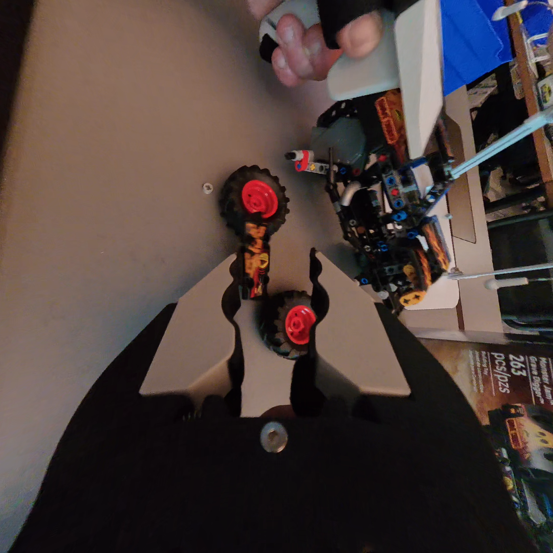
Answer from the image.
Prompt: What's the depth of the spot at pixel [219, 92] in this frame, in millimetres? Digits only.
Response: 201

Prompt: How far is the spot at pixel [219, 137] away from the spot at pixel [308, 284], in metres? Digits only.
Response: 0.149

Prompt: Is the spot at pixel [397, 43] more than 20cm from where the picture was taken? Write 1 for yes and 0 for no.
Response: 0

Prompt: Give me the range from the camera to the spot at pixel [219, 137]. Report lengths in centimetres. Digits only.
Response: 19.6

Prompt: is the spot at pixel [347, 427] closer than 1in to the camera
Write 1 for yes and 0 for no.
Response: 0

